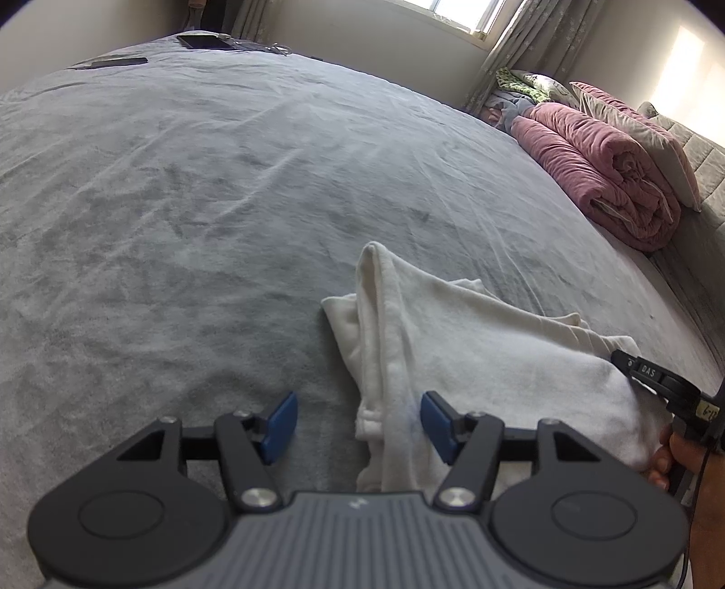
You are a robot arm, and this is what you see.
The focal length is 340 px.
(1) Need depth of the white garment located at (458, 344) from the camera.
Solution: about 20.8 cm
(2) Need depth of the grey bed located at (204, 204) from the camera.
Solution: about 23.5 cm
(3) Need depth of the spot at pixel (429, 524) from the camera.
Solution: about 5.1 cm
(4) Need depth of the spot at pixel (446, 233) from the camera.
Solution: about 33.8 cm
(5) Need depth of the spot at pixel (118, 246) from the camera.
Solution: about 18.0 cm
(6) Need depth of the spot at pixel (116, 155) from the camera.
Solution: about 24.6 cm
